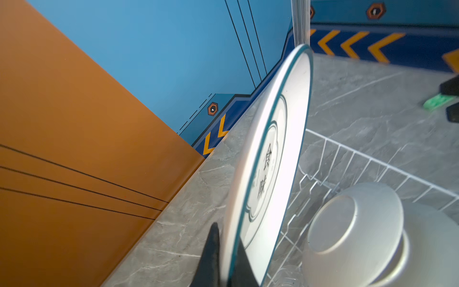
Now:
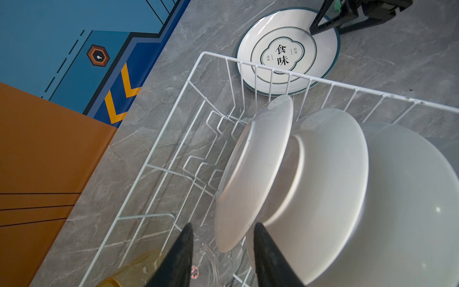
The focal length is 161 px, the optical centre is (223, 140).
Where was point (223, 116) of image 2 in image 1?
[305, 175]
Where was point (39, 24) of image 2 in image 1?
[193, 90]
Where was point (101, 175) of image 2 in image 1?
[190, 194]
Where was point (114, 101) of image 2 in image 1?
[210, 139]
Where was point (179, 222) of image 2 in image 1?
hidden
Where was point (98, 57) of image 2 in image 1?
[212, 109]
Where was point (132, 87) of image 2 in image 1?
[223, 130]
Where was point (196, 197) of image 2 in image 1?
hidden
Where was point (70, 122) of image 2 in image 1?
[183, 151]
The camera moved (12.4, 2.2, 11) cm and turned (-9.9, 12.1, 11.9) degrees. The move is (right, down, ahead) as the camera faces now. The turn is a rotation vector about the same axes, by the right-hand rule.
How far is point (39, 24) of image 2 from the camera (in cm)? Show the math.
Match in image 1: (193, 90)
Lens distortion: small, but non-square pixels can throw off triangulation
Depth by eye ≈ 29.6 cm
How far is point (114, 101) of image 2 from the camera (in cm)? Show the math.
Match in image 1: (210, 139)
Lens distortion: small
With the camera's turn undone = (210, 139) rotated by (9.9, -12.1, -11.9) degrees = (171, 117)
Disparity in x = 171 − 114 = 57 px
Pixels from centre = 171 − 223 = -52 px
Depth = (focal length × move right − pixels from centre × move ahead) / disparity = (161 × 12.4 − (-52) × 11) / 57 = (1996.4 − (-572)) / 57 = 2568.4 / 57 = 45.1 cm
